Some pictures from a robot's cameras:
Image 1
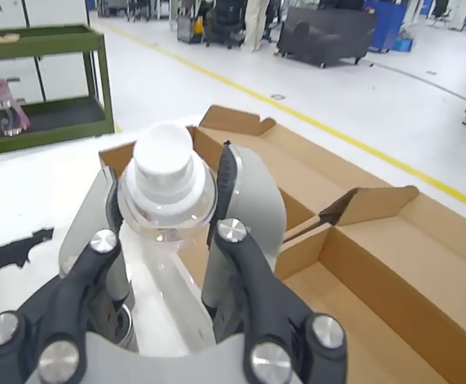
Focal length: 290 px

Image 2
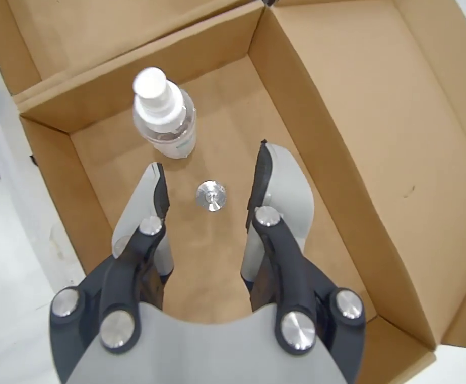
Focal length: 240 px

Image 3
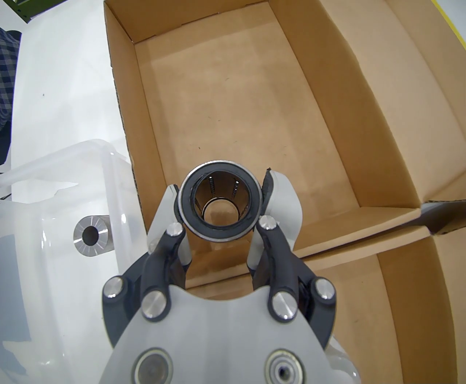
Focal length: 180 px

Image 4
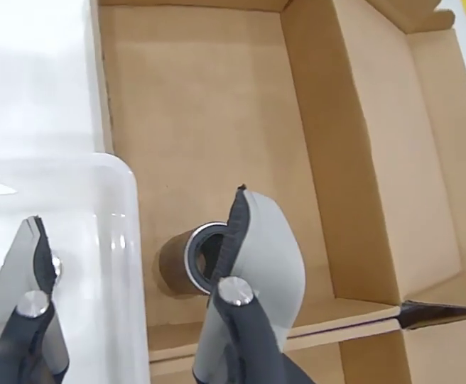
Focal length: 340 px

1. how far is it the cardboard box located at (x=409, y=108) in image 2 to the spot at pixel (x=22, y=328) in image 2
About 1.4 ft apart.
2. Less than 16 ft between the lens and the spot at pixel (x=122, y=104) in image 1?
yes
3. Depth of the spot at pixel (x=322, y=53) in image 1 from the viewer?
I'd say 10.1 ft.
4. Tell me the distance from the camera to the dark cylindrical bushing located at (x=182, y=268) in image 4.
I'd estimate 0.7 ft.
